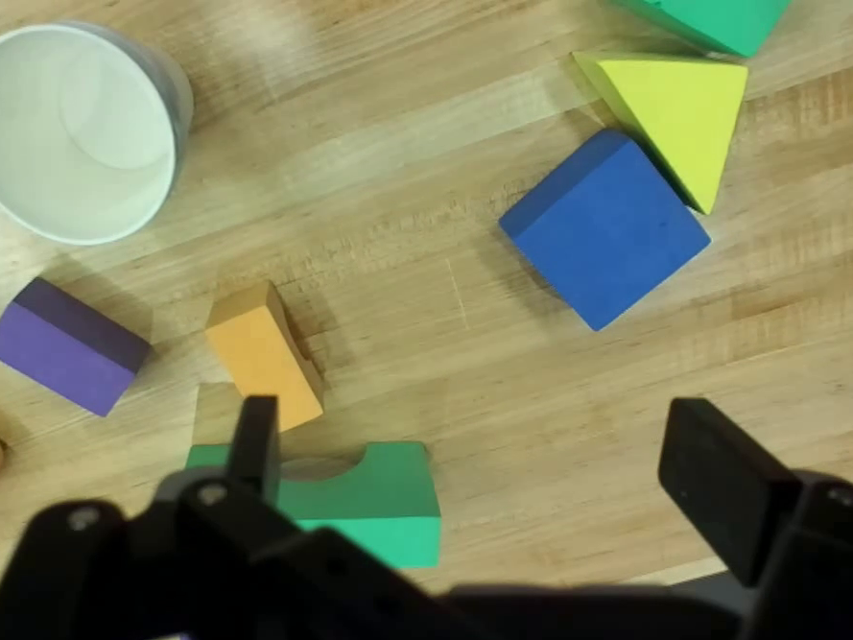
[request] Not the length, the width: how wide is the orange arch @ <266, 356>?
[reply] ~4.5 cm
[request] What's the spatial distance between the orange arch @ <266, 356> and the square-edged blue block @ <606, 235>?
[reply] ~18.9 cm
[request] How wide does the hand have to open to take the plain oblong purple block @ <59, 356>?
[reply] ~5.0 cm
